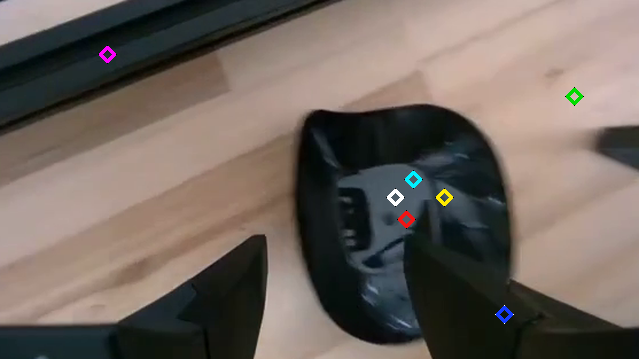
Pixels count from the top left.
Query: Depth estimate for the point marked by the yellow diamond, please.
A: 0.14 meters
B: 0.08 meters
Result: A: 0.14 meters
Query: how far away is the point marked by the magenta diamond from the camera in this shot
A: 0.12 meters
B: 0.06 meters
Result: A: 0.12 meters
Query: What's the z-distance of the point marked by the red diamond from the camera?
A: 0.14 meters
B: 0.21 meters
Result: A: 0.14 meters
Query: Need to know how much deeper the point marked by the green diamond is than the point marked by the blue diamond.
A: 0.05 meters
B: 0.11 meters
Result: B: 0.11 meters
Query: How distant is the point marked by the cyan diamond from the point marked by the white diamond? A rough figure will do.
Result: 0.01 meters
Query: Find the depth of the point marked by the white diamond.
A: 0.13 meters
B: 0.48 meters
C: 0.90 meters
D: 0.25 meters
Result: A: 0.13 meters
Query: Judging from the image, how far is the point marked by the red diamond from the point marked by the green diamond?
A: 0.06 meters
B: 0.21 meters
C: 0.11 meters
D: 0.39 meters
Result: C: 0.11 meters
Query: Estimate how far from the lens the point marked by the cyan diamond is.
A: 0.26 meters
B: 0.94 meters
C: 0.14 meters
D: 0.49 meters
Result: C: 0.14 meters
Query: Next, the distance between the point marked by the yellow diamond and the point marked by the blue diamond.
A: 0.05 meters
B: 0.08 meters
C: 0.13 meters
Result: B: 0.08 meters
